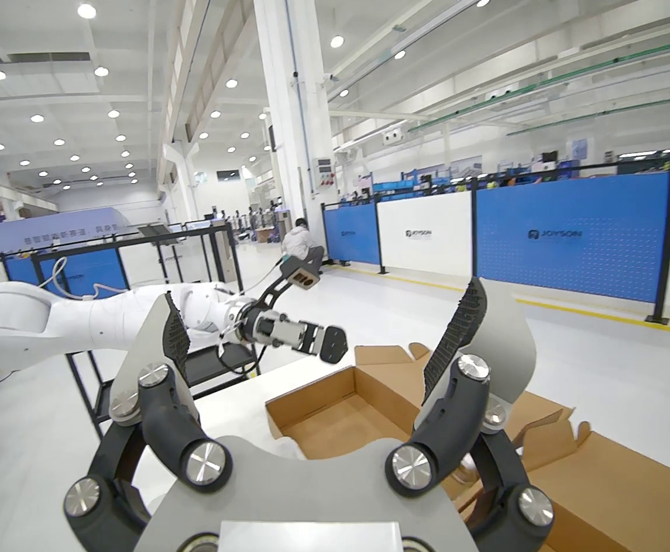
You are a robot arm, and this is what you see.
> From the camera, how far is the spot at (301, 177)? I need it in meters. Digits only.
3.612
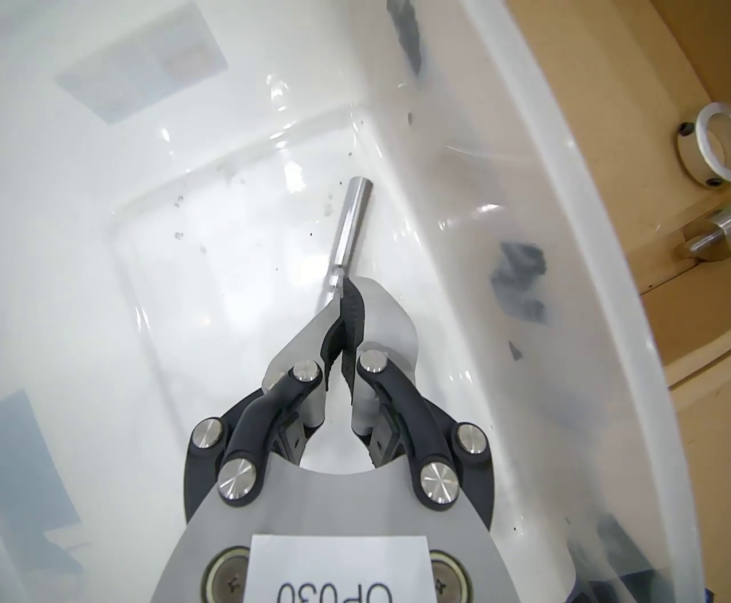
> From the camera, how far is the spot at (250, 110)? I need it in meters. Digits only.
0.162
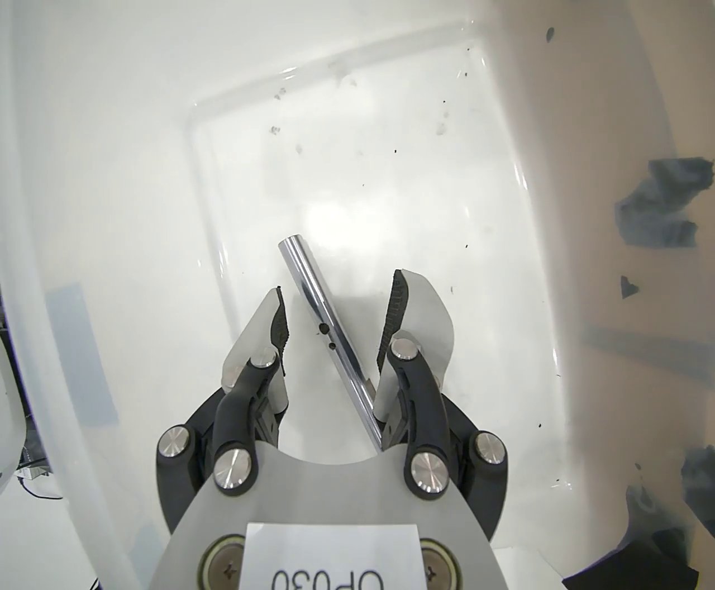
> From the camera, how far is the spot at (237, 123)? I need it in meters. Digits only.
0.156
